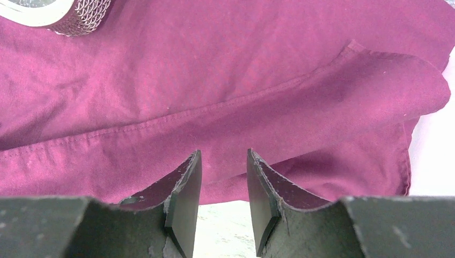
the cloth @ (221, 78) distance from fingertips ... 11.3cm
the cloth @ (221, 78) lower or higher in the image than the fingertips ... higher
